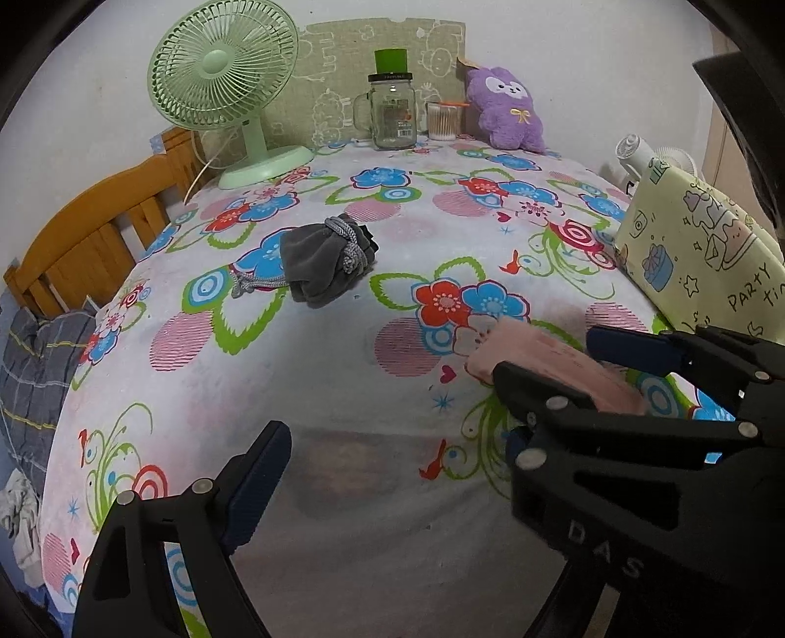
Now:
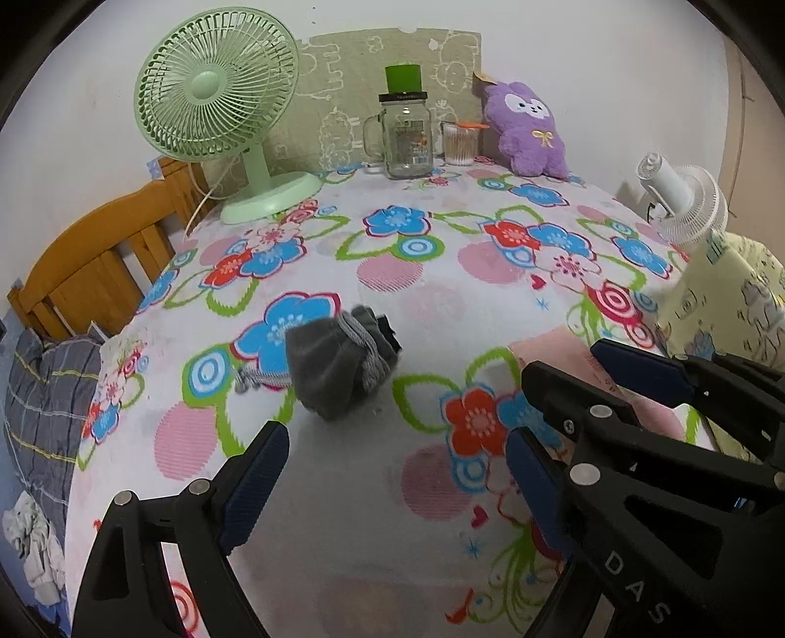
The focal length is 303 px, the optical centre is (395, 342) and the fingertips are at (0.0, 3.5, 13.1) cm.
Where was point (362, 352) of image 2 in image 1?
[344, 241]
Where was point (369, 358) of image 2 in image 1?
[350, 246]
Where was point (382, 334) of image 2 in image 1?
[363, 233]
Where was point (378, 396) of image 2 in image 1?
[357, 287]
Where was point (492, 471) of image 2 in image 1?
[459, 338]
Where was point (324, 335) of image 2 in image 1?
[313, 232]
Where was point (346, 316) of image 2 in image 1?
[333, 218]
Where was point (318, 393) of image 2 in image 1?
[305, 271]
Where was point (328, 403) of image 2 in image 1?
[313, 280]
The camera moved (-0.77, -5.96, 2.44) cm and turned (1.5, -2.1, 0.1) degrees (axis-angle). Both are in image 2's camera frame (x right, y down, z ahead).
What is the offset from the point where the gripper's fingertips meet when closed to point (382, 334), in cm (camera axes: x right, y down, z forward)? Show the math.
Same point in image 1: (363, 233)
Lens distortion: too large to triangulate
Depth by eye ≈ 15.7 cm
Right of the camera = (x - centre x) × depth / focal length = (382 - 395) × 15.7 / 303 = -0.7 cm
Down from the camera = (y - centre y) × depth / focal length = (334 - 342) × 15.7 / 303 = -0.4 cm
From the fingertips = (right, down, depth) - fingertips = (-0.7, -0.4, 15.7) - (0.0, 3.5, 13.1) = (-0.7, -3.9, 2.6) cm
Would closing now pinch that exact spot? no
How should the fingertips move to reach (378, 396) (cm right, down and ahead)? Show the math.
Same point in image 1: (357, 287)
Lens distortion: small
Without the rotation = (357, 287) rotated by (-1.5, 2.1, -0.1) degrees = (368, 295)
Disparity in y = 295 - 396 = -101 px
Pixels from centre = 295 - 342 = -47 px
Depth = (focal length × move down - pixels from centre × move ahead) / disparity = (303 × (-5.96) - (-47) × 2.44) / (-101) = (-1805.88 - (-114.68)) / (-101) = -1691.2 / (-101) = 16.7 cm
Right of the camera = (x - centre x) × depth / focal length = (378 - 395) × 16.7 / 303 = -0.9 cm
Down from the camera = (y - centre y) × depth / focal length = (396 - 342) × 16.7 / 303 = 3.0 cm
From the fingertips = (right, down, depth) - fingertips = (-0.9, 3.0, 16.7) - (0.0, 3.5, 13.1) = (-0.9, -0.5, 3.6) cm
Would closing now pinch that exact spot? no
